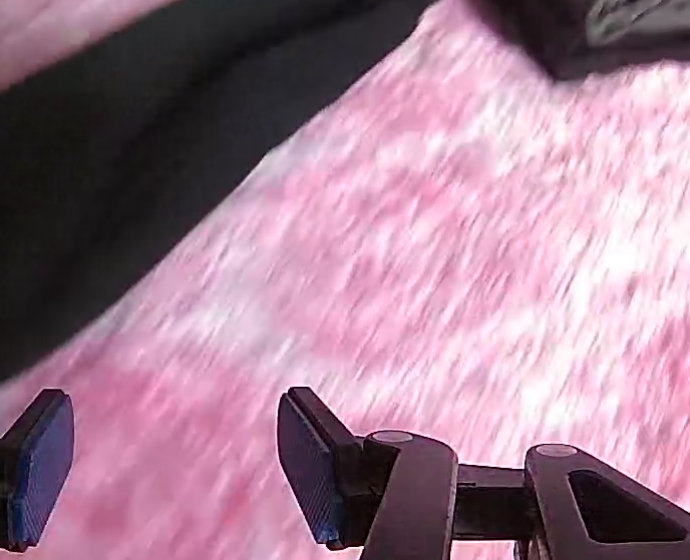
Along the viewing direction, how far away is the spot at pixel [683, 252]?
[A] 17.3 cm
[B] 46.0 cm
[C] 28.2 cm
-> C
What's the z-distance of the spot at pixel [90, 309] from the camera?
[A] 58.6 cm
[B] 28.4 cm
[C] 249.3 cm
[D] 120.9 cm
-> B
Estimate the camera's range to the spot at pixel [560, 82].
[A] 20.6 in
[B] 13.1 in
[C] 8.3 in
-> B
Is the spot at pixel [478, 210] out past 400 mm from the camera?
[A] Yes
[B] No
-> B
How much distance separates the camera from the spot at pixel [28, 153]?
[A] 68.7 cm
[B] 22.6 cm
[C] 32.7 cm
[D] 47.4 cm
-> C
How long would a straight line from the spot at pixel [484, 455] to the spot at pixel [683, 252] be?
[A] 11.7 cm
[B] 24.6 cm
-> A
